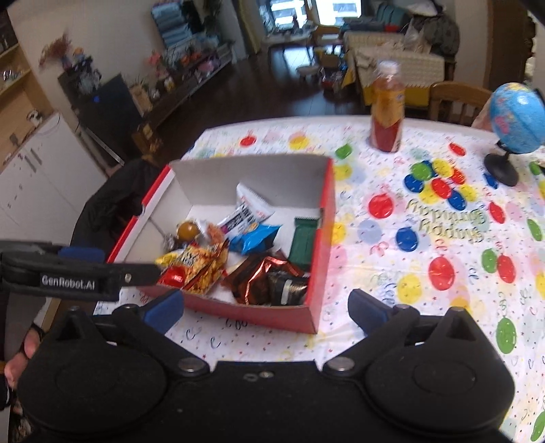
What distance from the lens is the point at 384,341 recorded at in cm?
6.5

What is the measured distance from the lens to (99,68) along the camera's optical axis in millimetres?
1736

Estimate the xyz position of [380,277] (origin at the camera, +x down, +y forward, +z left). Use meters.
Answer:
(0.062, 0.316, -0.153)

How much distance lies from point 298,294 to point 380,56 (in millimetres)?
1892

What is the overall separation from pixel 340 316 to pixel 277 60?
4.164m

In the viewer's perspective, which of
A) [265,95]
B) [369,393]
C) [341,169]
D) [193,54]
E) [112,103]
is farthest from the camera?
[193,54]

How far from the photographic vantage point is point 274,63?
3274 mm

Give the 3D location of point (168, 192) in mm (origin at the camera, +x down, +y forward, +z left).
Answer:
(-70, 419, 174)

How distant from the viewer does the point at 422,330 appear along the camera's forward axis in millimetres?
74

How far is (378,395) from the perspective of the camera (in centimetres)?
4.2

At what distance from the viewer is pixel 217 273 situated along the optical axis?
344 mm

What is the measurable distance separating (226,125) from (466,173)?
2201 millimetres

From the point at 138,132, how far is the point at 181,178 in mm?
2018

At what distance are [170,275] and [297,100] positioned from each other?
2425 mm

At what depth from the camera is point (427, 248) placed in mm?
322

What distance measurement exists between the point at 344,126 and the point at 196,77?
318.1 centimetres

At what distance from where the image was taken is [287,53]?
344.4 centimetres

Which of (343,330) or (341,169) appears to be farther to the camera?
(341,169)

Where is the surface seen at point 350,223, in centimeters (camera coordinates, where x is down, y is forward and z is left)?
(-1.4, 38.2, -13.0)

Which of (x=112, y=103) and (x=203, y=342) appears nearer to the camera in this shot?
(x=203, y=342)

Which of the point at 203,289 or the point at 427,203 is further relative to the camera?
the point at 427,203

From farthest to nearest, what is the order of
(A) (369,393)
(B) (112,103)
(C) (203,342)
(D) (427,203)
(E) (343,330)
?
(B) (112,103)
(D) (427,203)
(C) (203,342)
(E) (343,330)
(A) (369,393)

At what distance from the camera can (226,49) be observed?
344.8cm
